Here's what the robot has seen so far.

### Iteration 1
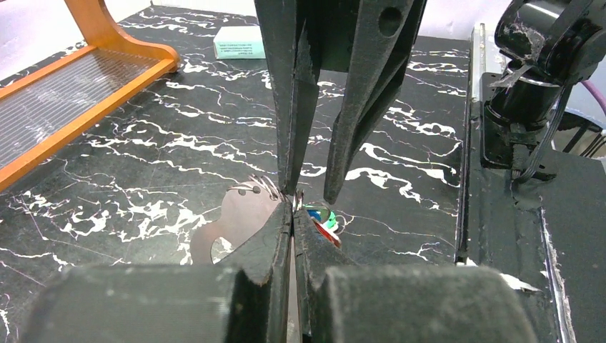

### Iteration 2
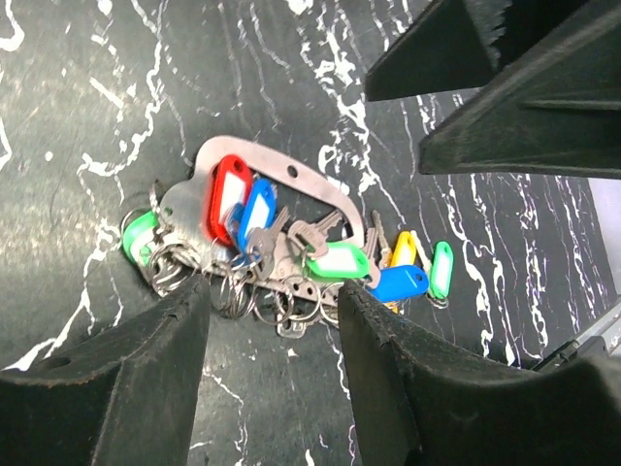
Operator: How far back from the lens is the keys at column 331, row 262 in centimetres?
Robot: Approx. 24.1cm
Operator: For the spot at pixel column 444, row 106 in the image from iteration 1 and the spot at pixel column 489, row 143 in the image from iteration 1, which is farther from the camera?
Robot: The spot at pixel column 444, row 106 in the image from iteration 1
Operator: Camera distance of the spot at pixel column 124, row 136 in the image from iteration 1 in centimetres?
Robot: Approx. 38.7cm
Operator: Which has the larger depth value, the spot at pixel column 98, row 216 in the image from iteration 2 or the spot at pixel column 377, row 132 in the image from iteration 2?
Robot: The spot at pixel column 377, row 132 in the image from iteration 2
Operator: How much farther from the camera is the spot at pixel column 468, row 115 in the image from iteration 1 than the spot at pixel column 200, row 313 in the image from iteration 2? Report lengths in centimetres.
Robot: 26.6cm
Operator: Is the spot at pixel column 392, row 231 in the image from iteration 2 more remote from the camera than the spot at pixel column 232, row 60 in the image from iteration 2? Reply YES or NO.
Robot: YES
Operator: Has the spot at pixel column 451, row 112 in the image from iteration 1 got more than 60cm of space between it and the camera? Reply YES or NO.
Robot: NO
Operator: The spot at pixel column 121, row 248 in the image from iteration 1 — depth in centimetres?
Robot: Approx. 27.5cm
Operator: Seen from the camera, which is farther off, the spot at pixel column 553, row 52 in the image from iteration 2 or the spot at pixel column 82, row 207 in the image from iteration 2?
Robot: The spot at pixel column 82, row 207 in the image from iteration 2
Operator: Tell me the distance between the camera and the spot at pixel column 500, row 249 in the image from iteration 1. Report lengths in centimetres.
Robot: Approx. 26.3cm
